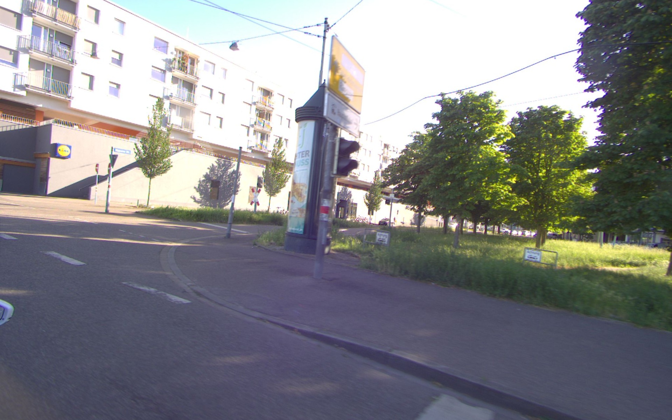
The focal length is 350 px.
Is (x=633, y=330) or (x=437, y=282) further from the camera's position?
(x=437, y=282)

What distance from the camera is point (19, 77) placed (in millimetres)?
26883

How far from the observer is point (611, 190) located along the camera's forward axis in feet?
42.0

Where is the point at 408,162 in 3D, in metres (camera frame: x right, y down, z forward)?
(5.64, -4.33, 27.53)

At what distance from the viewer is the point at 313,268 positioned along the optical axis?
344 inches

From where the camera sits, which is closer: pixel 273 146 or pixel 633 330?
pixel 633 330

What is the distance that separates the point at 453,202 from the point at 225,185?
28660mm

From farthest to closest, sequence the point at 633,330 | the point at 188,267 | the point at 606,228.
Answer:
the point at 606,228 > the point at 188,267 > the point at 633,330

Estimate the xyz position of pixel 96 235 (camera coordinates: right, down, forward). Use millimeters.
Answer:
(-7619, 469, 10906)

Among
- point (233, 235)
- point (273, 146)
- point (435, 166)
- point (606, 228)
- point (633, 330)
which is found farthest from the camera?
point (273, 146)

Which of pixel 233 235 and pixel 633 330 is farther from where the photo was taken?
pixel 233 235

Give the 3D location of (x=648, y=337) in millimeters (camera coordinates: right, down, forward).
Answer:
(4959, 1822, 5513)

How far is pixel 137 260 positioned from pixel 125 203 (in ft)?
87.3

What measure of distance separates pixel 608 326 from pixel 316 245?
7.18 metres

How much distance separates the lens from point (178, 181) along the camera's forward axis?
34354 mm

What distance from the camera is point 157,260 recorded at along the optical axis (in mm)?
8120

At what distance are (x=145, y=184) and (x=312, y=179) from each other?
88.6ft

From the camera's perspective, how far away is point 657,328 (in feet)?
19.6

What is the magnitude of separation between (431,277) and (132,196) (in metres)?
30.7

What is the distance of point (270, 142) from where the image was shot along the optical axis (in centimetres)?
4769

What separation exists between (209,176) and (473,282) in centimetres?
3455

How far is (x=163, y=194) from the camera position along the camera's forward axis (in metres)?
33.2

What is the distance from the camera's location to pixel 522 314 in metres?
6.25
